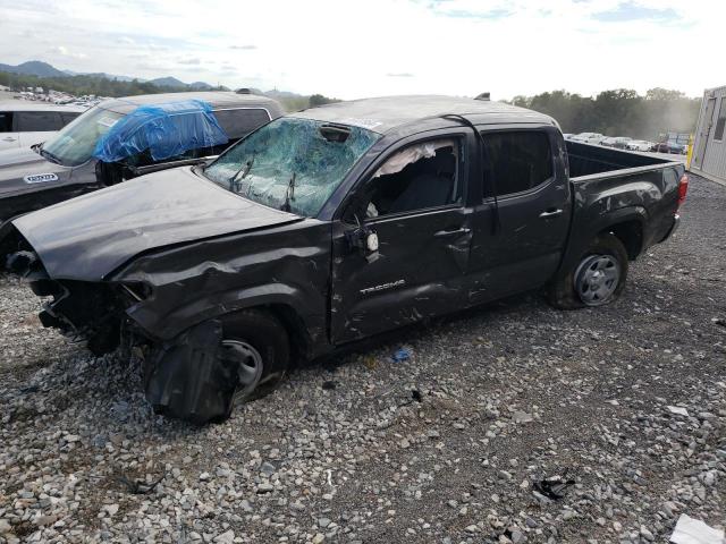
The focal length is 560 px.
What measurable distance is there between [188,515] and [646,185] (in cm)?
477

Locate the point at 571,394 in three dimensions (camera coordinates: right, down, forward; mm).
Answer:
(1462, 864, 3953)

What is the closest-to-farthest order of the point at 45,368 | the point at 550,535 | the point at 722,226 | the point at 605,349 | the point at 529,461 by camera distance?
the point at 550,535 → the point at 529,461 → the point at 45,368 → the point at 605,349 → the point at 722,226

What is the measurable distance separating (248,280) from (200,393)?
0.68m

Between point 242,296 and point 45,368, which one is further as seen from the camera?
point 45,368

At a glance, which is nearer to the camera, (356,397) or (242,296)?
(242,296)

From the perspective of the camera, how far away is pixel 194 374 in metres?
3.07

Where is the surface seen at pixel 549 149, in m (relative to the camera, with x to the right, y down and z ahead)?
(1.54, -1.01, 4.64)

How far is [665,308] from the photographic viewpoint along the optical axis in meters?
5.41

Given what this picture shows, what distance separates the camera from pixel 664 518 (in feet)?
9.41

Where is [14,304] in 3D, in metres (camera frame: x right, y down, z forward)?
(-3.18, 0.29, 5.12)

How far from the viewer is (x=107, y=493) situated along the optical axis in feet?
9.33

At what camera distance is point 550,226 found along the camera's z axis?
4.63 meters

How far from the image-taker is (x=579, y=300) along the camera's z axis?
5305 millimetres

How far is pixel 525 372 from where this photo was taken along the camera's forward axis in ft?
13.8

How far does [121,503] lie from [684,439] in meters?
3.27

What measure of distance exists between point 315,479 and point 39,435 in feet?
5.30

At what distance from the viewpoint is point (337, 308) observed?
3.61 metres

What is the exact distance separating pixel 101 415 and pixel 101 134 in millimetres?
4184

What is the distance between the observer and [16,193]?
18.5 ft

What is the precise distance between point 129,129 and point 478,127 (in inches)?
161

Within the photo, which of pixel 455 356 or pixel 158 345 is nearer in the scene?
pixel 158 345

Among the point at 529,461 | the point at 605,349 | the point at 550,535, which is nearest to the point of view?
the point at 550,535
